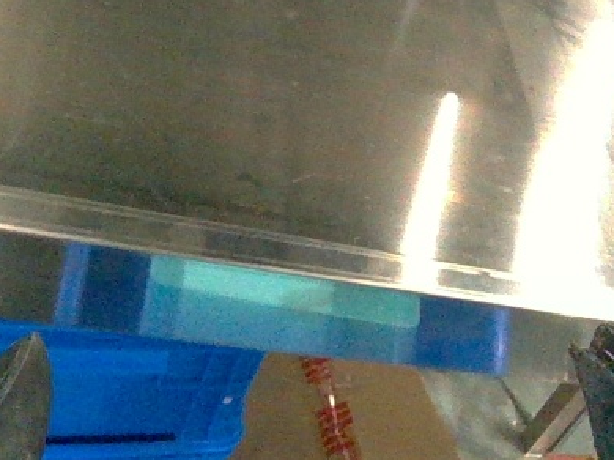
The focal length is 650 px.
wrist cam up-down from the tool axis to the ribbed blue crate at (125, 388): down 31.2 cm
left or right from the gripper to the ribbed blue crate at (125, 388): left
sensor-to-ribbed blue crate at (125, 388) distance: 51.6 cm
